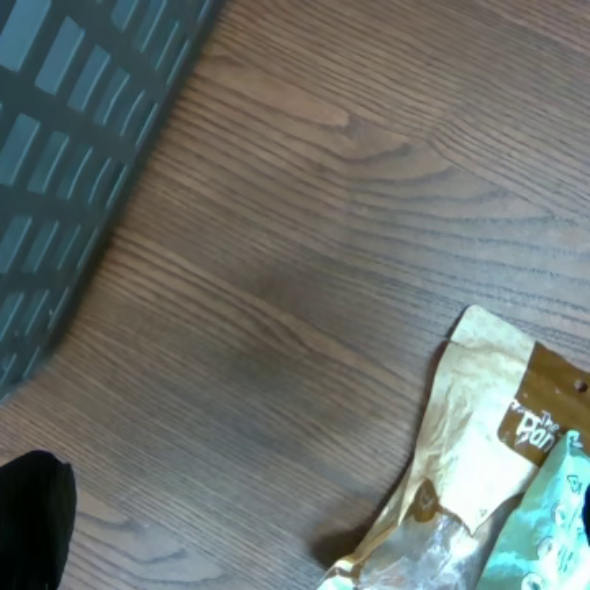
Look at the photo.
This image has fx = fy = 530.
the snack bag at (512, 395) offset from gripper (L/R): Right 104mm
jaw tips to the snack bag at (512, 395) forward along the approach axis: 166mm
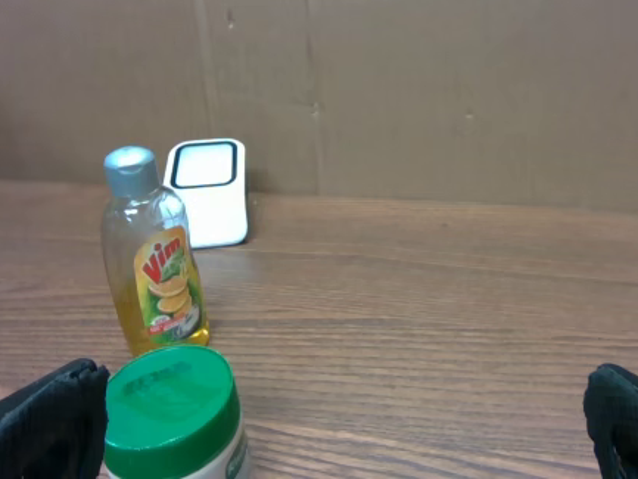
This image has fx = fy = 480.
the jar at (174, 439) offset from gripper (L/R): Left 81mm
jaw tips to the jar at (174, 439) forward along the approach axis: 75mm
